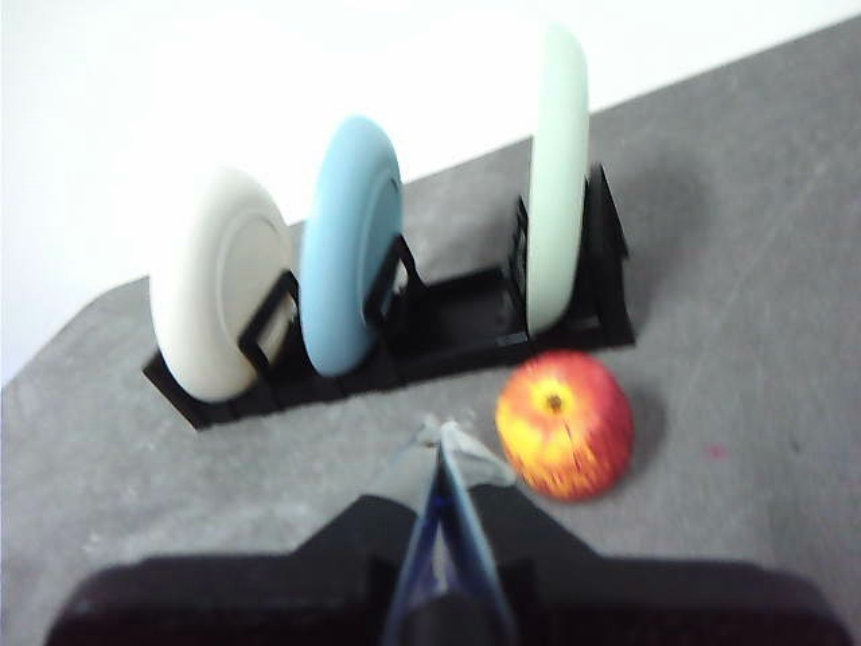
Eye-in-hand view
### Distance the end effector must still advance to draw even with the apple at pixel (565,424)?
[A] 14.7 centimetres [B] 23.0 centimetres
A

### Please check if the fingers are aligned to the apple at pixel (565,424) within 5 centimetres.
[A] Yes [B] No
B

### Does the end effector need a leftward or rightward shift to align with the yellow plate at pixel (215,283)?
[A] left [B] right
A

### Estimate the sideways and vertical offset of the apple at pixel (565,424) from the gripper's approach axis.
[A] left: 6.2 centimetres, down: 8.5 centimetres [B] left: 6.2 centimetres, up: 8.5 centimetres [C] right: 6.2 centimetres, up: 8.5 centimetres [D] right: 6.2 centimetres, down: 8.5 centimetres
D

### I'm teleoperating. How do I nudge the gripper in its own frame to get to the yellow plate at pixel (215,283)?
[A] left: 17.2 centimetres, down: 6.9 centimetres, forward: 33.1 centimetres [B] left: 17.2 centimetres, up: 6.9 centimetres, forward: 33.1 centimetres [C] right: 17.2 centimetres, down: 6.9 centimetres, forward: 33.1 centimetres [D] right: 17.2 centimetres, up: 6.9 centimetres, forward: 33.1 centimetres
A

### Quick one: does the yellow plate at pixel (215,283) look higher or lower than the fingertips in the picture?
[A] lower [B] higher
B

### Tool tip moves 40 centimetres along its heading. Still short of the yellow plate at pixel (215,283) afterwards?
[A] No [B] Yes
A

